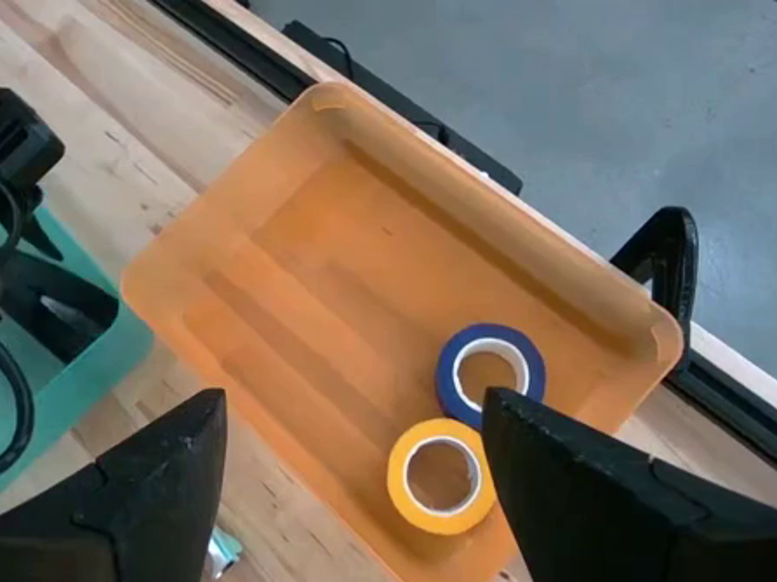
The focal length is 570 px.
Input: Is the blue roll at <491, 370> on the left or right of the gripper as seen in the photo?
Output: right
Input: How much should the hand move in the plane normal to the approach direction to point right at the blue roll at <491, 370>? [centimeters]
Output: right: 10.1 cm, down: 9.9 cm
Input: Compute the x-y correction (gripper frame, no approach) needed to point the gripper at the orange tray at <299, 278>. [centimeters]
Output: left: 1.7 cm, down: 5.7 cm
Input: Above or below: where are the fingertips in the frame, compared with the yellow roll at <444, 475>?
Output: above
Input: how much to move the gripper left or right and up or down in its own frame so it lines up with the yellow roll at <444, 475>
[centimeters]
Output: right: 6.9 cm, down: 15.0 cm
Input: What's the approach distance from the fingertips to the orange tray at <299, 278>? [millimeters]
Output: 271 mm
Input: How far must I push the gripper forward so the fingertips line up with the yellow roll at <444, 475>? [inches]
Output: 7.1 in
